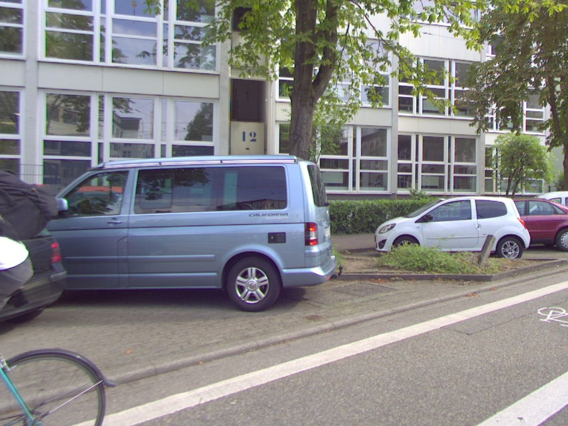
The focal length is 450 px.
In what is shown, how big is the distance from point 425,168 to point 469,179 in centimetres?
349

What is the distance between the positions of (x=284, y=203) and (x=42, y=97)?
37.2 feet

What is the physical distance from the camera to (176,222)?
601 centimetres

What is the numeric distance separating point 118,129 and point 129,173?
524 inches

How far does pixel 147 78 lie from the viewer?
46.8 ft

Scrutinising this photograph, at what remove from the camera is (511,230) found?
9.61 m

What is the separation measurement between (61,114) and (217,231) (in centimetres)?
1247

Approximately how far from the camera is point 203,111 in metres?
18.9

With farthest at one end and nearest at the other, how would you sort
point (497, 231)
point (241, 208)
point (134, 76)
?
point (134, 76)
point (497, 231)
point (241, 208)

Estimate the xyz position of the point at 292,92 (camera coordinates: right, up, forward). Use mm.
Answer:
(178, 2283, 8689)

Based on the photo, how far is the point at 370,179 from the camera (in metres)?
22.7

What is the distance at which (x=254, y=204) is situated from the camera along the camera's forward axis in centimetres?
589

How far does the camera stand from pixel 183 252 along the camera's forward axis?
5.98 m

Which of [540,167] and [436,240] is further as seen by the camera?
[540,167]

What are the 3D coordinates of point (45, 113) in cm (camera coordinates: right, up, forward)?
(-705, 289, 1413)

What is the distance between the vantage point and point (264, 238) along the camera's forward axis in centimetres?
578

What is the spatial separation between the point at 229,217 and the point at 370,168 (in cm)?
1763

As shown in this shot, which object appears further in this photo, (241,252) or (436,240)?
(436,240)

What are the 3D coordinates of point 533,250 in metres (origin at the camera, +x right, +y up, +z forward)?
(6.63, -0.97, 11.28)

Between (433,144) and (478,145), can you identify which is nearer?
(478,145)

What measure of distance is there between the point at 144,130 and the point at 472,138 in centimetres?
1594

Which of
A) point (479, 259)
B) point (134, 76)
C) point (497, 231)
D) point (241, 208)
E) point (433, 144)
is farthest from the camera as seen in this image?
point (433, 144)

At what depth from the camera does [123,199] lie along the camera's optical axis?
623cm
